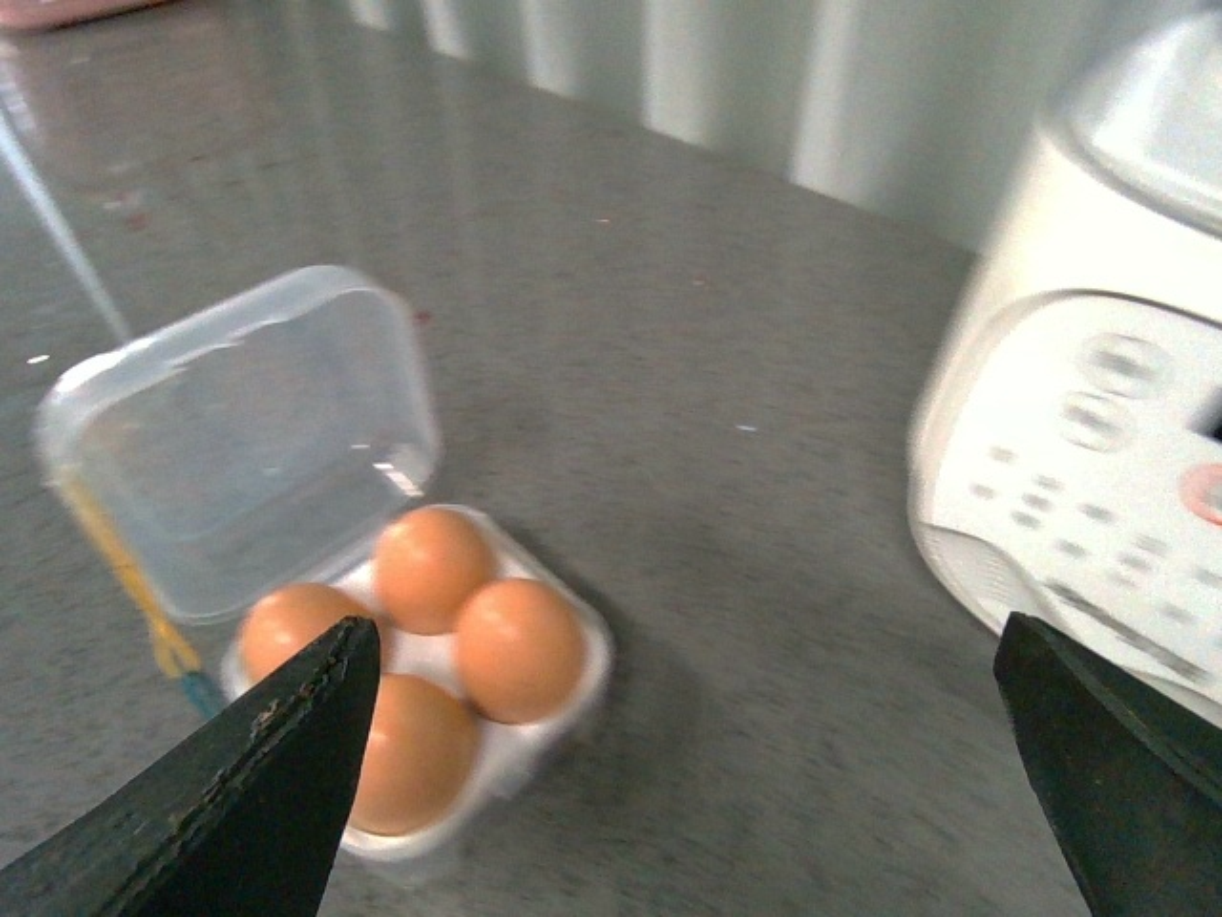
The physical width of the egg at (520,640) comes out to 4.1 cm.
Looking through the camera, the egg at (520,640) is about 23.0 cm away.
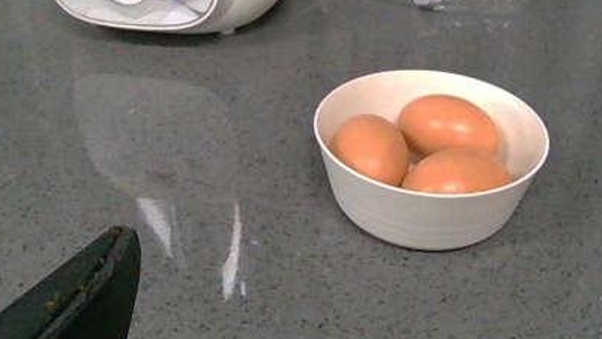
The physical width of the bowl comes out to 10.7 cm.
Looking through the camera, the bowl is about 27.4 cm away.
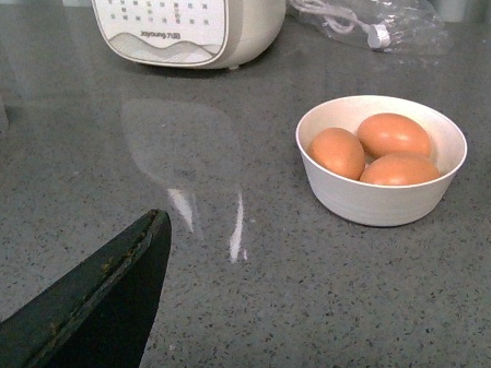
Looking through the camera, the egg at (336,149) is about 30.3 cm away.
